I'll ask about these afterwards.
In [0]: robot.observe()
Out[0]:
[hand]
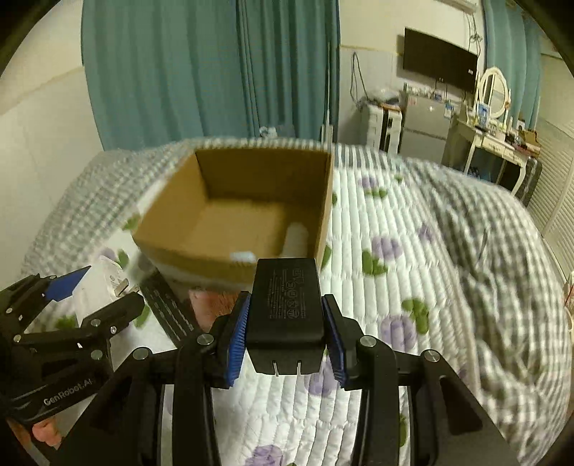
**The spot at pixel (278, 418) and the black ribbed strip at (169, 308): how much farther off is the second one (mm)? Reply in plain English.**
The black ribbed strip at (169, 308) is 86 millimetres farther back.

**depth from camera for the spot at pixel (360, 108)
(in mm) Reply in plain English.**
It's 1689 millimetres away.

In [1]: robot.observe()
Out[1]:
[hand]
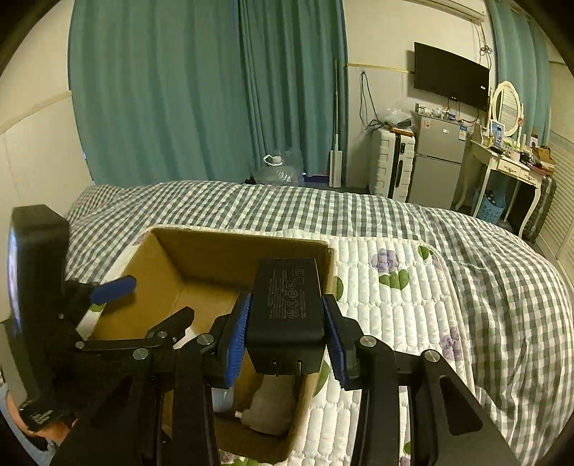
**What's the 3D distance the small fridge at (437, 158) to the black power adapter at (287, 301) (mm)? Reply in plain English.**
Roughly 1715 millimetres in a straight line.

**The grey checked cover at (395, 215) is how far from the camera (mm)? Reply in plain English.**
374 millimetres or so.

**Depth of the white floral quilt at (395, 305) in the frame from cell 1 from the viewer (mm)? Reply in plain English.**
250 millimetres from the camera.

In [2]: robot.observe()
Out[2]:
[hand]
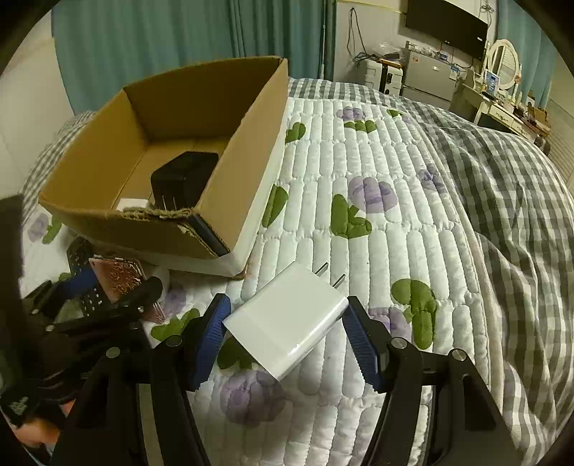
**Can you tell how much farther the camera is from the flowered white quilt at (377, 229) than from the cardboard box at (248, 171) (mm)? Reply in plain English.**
34 millimetres behind.

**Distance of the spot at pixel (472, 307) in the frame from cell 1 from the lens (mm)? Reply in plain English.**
Close to 193 millimetres.

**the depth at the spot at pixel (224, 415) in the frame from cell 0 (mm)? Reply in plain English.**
Roughly 175 millimetres from the viewpoint.

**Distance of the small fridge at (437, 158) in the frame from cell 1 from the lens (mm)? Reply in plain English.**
It's about 1259 millimetres away.

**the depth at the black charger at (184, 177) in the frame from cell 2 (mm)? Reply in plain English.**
I'd say 160 millimetres.

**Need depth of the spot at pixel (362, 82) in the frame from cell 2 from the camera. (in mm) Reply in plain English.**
About 1220 millimetres from the camera.

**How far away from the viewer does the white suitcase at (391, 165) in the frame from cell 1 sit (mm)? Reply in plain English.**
I'd estimate 1395 millimetres.

